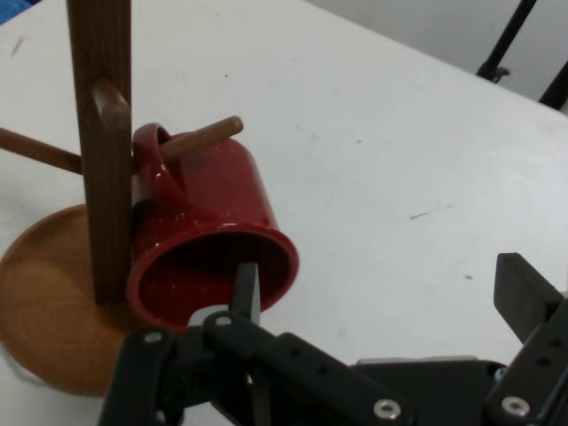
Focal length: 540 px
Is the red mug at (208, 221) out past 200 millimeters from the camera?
yes
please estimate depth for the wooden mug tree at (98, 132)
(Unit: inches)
9.5 inches
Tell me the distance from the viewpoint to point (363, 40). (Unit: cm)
64.8 centimeters
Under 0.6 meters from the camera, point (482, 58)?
no
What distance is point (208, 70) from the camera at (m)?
0.550 meters
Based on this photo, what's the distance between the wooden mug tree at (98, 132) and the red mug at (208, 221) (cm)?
6.8 centimeters
